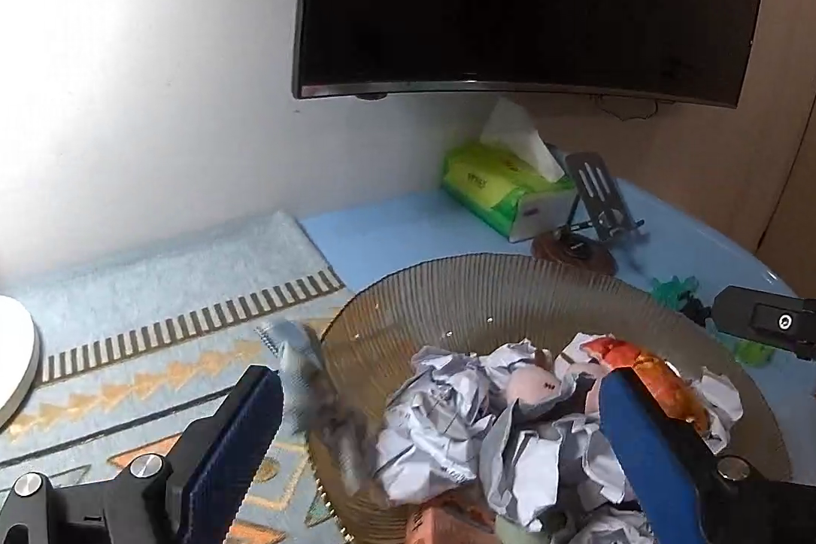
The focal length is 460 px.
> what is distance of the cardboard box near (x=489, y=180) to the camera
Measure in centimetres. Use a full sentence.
The camera sees the cardboard box near (x=489, y=180) at a depth of 49.0 centimetres.
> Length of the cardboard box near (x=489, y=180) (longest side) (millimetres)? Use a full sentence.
Judging from the image, the cardboard box near (x=489, y=180) is about 155 millimetres long.
